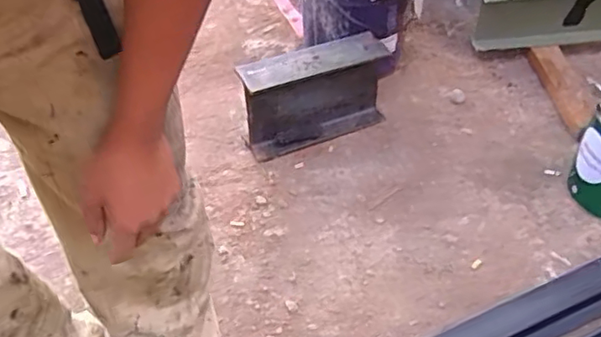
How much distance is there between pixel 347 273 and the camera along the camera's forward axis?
3.668 ft

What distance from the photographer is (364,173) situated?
51.61 inches

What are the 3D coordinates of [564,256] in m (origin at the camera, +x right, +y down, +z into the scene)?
(0.501, 0.167, 1.099)

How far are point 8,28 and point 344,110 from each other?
0.97 metres

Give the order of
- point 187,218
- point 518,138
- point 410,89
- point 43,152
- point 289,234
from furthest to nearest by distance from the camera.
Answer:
point 410,89 → point 518,138 → point 289,234 → point 187,218 → point 43,152

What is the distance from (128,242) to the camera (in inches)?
23.92

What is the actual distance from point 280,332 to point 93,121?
23.44 inches

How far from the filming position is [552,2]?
143.9 centimetres

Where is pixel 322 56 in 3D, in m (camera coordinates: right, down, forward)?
(0.050, -0.250, 1.292)

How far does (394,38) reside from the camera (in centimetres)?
141.3

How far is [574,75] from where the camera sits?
4.604 ft

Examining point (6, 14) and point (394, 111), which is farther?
point (394, 111)

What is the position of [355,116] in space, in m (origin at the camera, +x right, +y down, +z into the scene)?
(0.134, -0.128, 1.407)

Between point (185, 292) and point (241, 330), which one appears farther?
point (241, 330)

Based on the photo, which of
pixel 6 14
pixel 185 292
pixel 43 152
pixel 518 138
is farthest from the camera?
pixel 518 138

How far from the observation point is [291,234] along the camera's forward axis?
3.909 ft

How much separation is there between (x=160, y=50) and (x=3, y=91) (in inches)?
7.01

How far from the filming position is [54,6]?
51.6 centimetres

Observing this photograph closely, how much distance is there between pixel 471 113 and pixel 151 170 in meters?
1.02

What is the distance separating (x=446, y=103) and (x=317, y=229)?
1.667ft

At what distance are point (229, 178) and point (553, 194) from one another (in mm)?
697

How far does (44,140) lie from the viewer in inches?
24.25
